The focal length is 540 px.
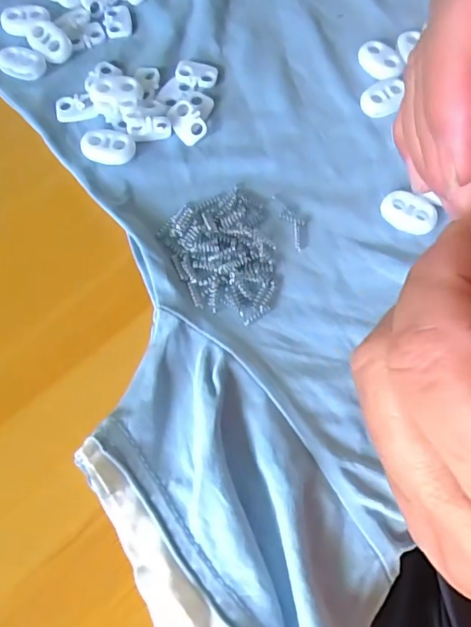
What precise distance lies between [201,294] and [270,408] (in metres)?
0.051

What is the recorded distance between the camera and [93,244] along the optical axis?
21.7cm

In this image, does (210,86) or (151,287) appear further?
(210,86)

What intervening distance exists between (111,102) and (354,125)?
0.106 m

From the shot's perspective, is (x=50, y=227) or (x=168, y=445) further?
(x=50, y=227)

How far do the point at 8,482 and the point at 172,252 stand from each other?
10.2 cm

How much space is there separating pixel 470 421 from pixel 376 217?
135 millimetres

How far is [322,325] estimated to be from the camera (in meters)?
0.204

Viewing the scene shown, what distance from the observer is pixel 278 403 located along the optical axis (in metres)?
0.190

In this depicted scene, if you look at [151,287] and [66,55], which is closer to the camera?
[151,287]

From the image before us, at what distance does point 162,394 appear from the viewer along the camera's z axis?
0.647ft

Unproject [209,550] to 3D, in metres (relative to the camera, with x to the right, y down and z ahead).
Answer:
(-0.008, 0.075, 0.173)

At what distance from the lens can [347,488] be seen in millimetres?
180

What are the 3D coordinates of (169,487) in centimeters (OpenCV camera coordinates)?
(-2.2, 5.9, 18.4)

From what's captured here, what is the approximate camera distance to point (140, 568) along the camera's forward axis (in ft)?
0.575

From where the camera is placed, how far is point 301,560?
0.167 meters

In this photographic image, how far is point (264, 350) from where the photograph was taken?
0.200m

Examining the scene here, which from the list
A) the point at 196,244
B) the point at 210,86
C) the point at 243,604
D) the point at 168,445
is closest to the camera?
the point at 243,604

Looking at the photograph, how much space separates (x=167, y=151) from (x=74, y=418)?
4.58 inches

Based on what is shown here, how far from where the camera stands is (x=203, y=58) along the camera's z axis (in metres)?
0.244

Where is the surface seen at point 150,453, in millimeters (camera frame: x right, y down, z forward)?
(-29, 49, 187)

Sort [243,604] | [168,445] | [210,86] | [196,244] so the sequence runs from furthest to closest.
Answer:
[210,86] > [196,244] > [168,445] > [243,604]

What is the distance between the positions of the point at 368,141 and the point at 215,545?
0.172 meters
